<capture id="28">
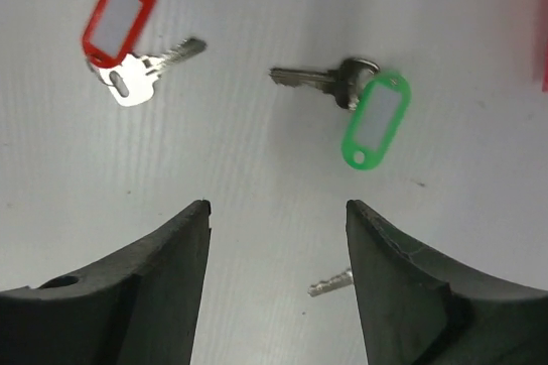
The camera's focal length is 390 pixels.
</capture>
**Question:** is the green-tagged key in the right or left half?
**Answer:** right

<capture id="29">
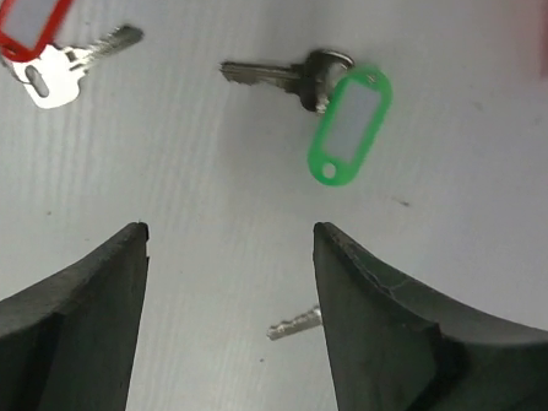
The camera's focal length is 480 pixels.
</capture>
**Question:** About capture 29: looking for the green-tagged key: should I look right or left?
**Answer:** right

